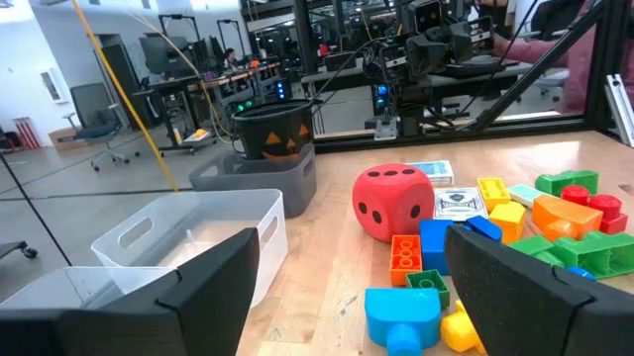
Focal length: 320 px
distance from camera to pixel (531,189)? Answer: ~0.45 m
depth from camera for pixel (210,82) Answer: ~4.08 m
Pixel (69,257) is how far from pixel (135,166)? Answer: ~2.05 m
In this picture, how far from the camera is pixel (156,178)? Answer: ~3.44 m
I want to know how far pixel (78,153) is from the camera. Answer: ~5.02 m
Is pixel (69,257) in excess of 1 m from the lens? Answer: Yes
